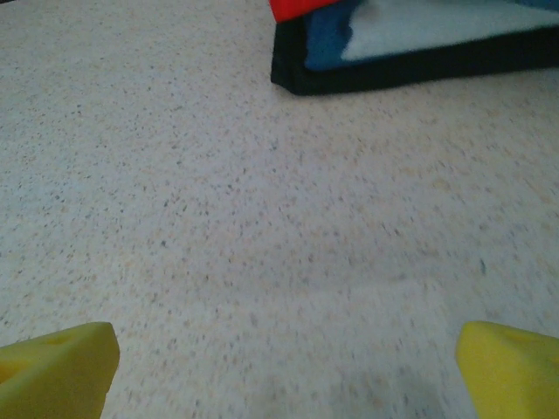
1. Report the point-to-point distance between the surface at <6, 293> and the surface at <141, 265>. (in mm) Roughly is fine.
100 mm
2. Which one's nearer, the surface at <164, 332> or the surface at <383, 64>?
the surface at <164, 332>
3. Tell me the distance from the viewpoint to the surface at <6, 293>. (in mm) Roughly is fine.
231 mm
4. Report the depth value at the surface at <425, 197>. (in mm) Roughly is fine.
207 mm
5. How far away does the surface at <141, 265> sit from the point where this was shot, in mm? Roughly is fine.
221 mm
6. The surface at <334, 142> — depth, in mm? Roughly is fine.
241 mm
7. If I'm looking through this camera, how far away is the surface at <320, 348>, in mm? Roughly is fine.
176 mm
